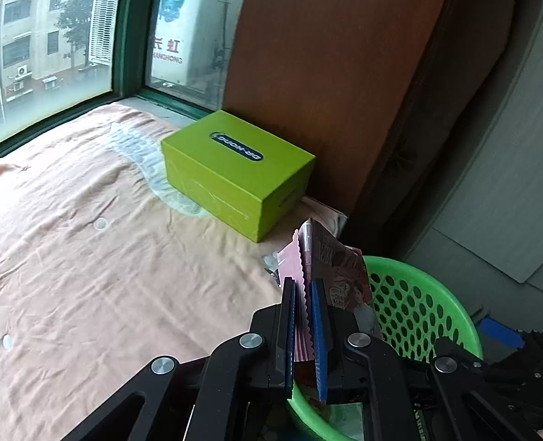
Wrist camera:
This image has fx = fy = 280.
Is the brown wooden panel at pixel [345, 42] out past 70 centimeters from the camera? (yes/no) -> No.
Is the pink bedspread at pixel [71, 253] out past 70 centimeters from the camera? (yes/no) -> No.
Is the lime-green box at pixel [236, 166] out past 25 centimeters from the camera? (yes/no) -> Yes.
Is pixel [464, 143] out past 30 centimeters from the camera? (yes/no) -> Yes.
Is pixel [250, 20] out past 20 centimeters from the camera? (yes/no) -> Yes.
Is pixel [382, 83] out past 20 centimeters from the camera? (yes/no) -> Yes.
